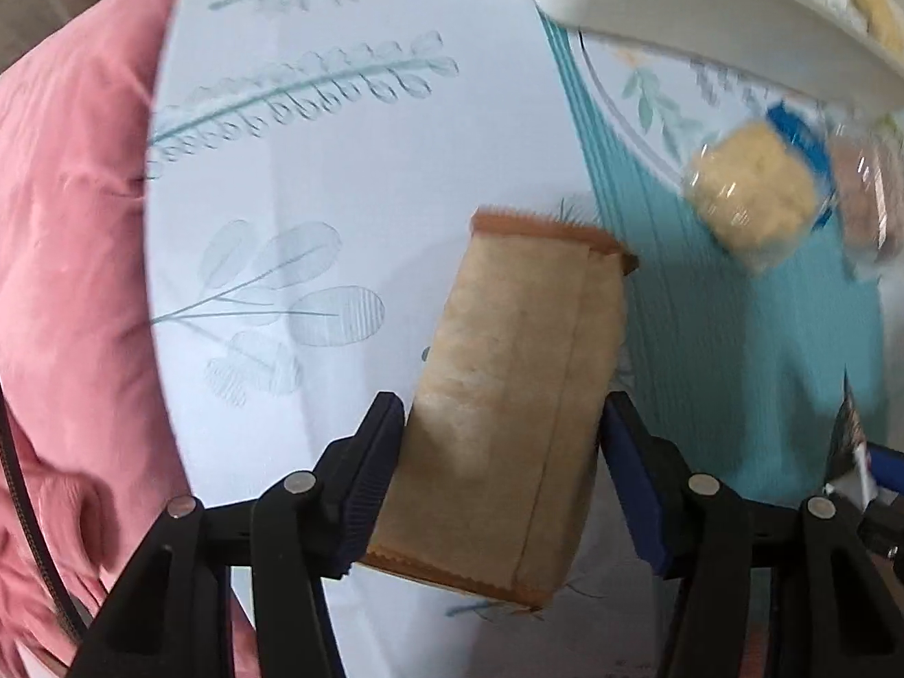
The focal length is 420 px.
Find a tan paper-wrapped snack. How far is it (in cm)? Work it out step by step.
Pixel: (513, 387)
Edges: (420, 377), (597, 433)
Apparent size = sqrt((597 - 420)**2 + (433 - 377)**2) = 186 px
Real size ~ 5.1 cm
Depth = focal length * real size / apparent size = 420 * 5.1 / 186 = 11.5 cm
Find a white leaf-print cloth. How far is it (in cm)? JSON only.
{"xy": [360, 139], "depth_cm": 16.1}
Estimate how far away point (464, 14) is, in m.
0.175
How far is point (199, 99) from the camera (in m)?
0.150
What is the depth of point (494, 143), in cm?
17.0
